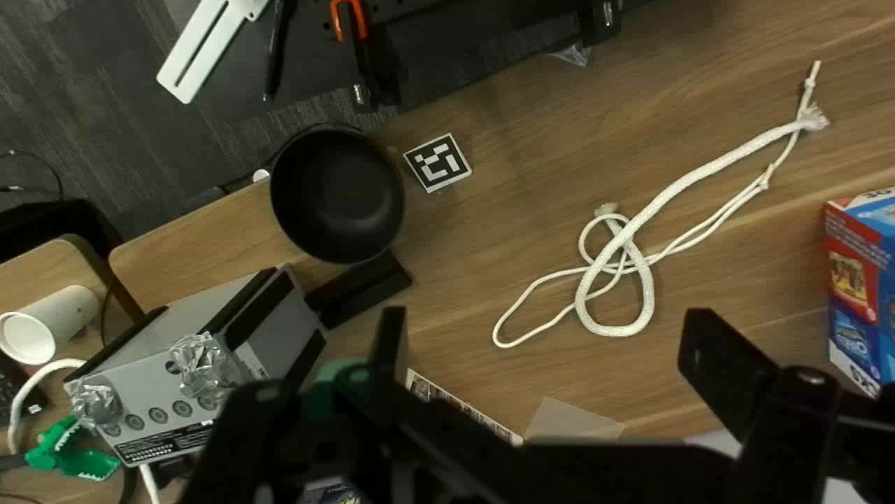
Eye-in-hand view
distance from the black bowl at column 340, row 196 to the box at column 856, row 280? No need to be exact. -> 64 cm.
Planning a pinch grasp: is the marker block at column 438, row 162 narrower than the 10 cm finger gap? -> Yes.
What distance separates the black bowl at column 340, row 196 from the camera? No need to be exact. -> 70 cm.
